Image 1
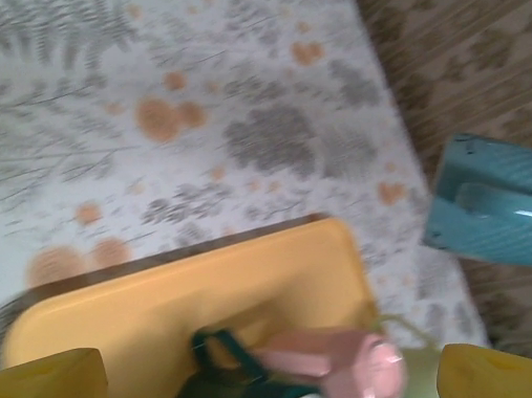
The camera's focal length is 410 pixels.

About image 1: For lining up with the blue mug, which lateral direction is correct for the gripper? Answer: right
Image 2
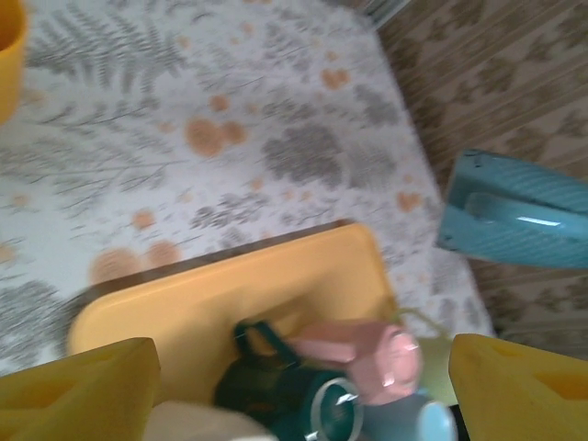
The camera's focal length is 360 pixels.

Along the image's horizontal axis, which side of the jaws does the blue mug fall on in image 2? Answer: right
